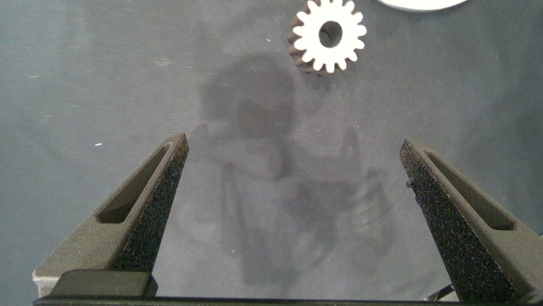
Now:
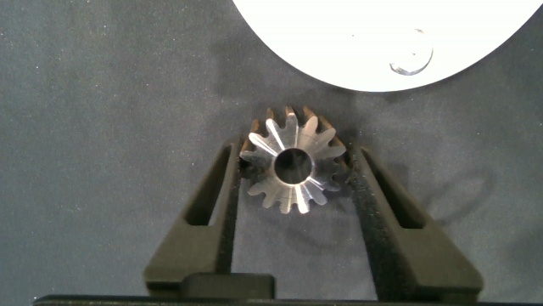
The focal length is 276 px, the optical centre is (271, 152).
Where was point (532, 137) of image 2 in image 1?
[492, 65]
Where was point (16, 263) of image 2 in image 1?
[94, 105]
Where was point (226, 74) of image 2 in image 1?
out of view
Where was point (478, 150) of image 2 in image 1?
[459, 69]
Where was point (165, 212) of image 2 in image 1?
[236, 78]
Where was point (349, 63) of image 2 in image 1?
out of view
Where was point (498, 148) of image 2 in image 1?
[471, 70]
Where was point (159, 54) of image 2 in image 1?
out of view
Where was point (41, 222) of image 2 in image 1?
[130, 68]
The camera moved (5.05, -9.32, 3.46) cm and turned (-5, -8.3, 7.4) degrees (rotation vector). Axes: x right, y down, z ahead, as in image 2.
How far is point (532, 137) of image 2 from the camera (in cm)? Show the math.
In image 1: (492, 65)
Lens distortion: small
With the camera's turn undone = (492, 65) rotated by (5, 8.3, -7.4) degrees = (560, -14)
Shift in y = -14 - 137 = -151 px
Pixels from centre = -14 - 152 = -166 px
Depth = (focal length * move down - pixels from centre * move ahead) / shift = (276 * (-9.32) - (-166) * 3.46) / (-151) = (-2572.32 - (-574.36)) / (-151) = -1997.96 / (-151) = 13.2 cm
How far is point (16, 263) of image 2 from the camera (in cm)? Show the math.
In image 1: (94, 105)
Lens distortion: small
With the camera's turn undone = (94, 105) rotated by (5, 8.3, -7.4) degrees = (138, 104)
Shift in y = 104 - 263 = -159 px
Pixels from centre = 104 - 152 = -48 px
Depth = (focal length * move down - pixels from centre * move ahead) / shift = (276 * (-9.32) - (-48) * 3.46) / (-159) = (-2572.32 - (-166.08)) / (-159) = -2406.24 / (-159) = 15.1 cm
